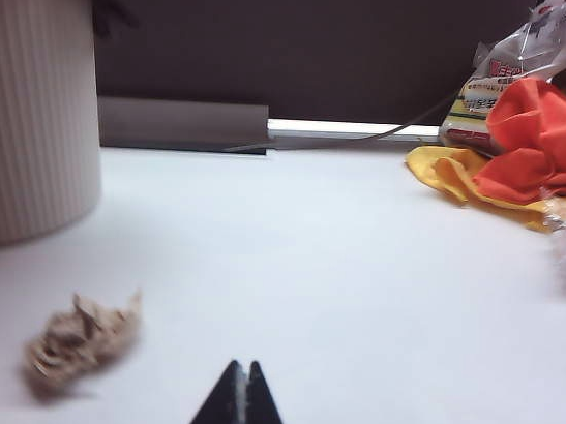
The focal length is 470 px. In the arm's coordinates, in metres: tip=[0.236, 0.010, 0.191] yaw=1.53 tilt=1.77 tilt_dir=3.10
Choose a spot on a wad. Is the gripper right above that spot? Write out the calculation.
Wad: pixel (82, 338)
Where the gripper would land: below the image
Offset right in the image ≈ -0.136 m
Offset up in the image ≈ 0.188 m
Image right, in the arm's axes = (cos(yaw), sin(yaw)) = (cos(1.53), sin(1.53)) = (0.041, 0.999)
Image up, in the arm's axes = (-sin(yaw), cos(yaw)) = (-0.999, 0.041)
Move = offset right × image right + offset up × image up = -0.136 × (0.041, 0.999) + 0.188 × (-0.999, 0.041) = (-0.193, -0.128) m
New position = tip + move = (0.236, 0.010) + (-0.193, -0.128) = (0.043, -0.118) m
Length of the move = √((-0.193)² + (-0.128)²) = 0.232 m
Lined up (within 0.02 m)? 0.232 ≥ 0.02, so no
